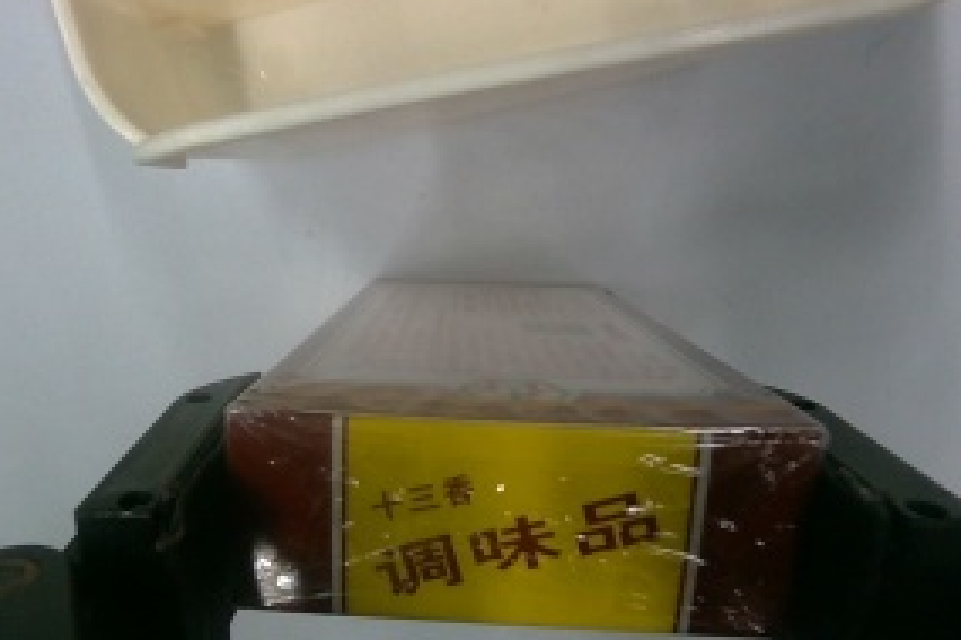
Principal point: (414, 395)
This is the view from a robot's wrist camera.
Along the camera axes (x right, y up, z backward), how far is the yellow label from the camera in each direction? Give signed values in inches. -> 0.4, -0.5, -2.9
